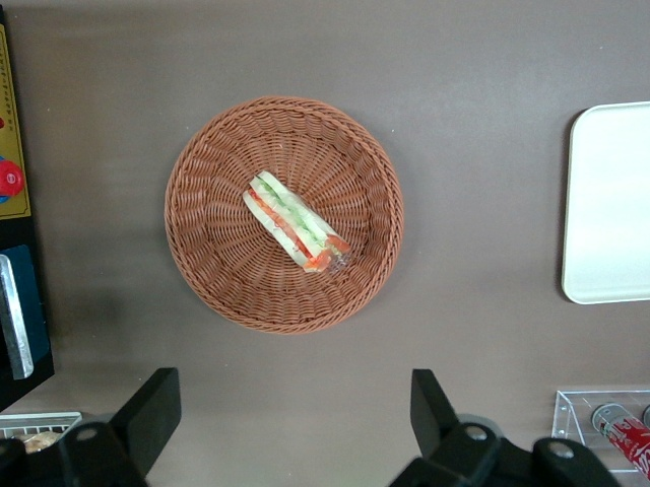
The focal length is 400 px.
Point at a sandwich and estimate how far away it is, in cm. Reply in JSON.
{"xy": [295, 224], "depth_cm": 43.5}
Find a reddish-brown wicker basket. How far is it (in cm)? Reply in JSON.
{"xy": [193, 232], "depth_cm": 51.4}
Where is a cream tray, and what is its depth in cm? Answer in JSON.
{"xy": [608, 203], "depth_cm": 52.0}
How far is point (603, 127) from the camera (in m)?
0.500
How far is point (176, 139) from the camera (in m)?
0.513
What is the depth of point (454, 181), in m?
0.521
